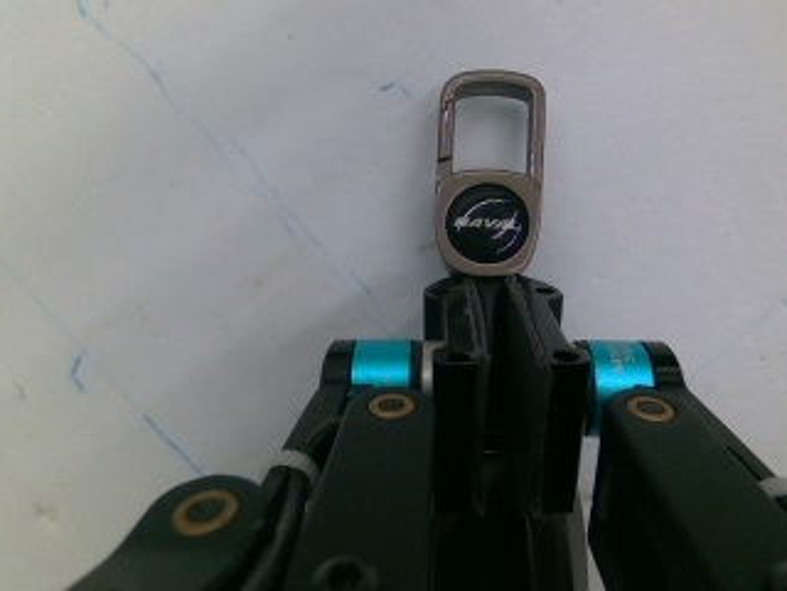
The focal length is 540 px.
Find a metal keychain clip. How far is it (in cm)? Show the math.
Location: (488, 200)
Edge pixels: (485, 275), (493, 73)
Size in pixels = √((493 − 485)² + (275 − 73)²) = 202 px
True size ≈ 3.5 cm
Distance = focal length × true size / size in pixels = 540 × 3.5 / 202 = 9.4 cm
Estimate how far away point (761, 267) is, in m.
0.12
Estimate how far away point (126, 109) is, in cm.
11.5
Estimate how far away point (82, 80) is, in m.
0.12
